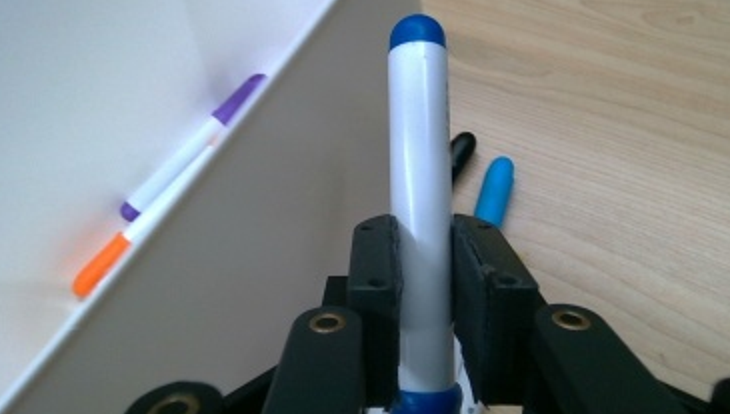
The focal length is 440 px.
From where the picture was taken, the blue-capped marker at (x=421, y=161) is about 9.6cm away.
As far as I can tell, pixel (x=181, y=7) is 26.9cm from the camera.
From the lens, pixel (x=283, y=7) is about 26.1cm away.
In the depth comparison of pixel (x=459, y=125) and pixel (x=233, y=263), the closer one is pixel (x=233, y=263).
The direct distance between the blue-capped marker at (x=421, y=161) and pixel (x=415, y=199) works out to 0.9cm.
Pixel (x=81, y=153) sits 26.1cm from the camera.
From the lens, pixel (x=125, y=27) is about 25.2cm away.
Looking through the camera, pixel (x=415, y=199) is about 9.5cm away.
